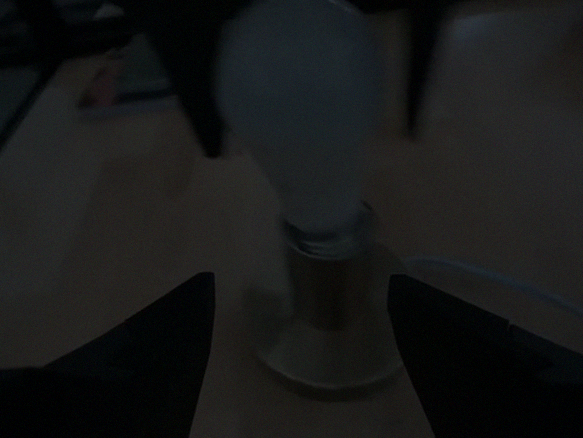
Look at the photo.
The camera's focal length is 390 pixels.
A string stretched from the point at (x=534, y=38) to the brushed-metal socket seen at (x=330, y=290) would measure 15.0 in.
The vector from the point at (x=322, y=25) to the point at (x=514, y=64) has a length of 13.1 in.
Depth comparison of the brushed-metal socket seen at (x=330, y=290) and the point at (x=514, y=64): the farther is the point at (x=514, y=64).
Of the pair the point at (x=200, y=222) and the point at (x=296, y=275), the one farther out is the point at (x=200, y=222).
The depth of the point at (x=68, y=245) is 11.1 in.
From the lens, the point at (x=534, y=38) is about 16.1 in away.
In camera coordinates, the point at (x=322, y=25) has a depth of 4.8 in.
